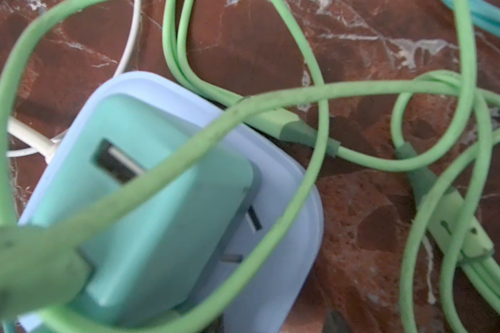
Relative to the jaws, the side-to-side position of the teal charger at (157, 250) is 0.02 m left.
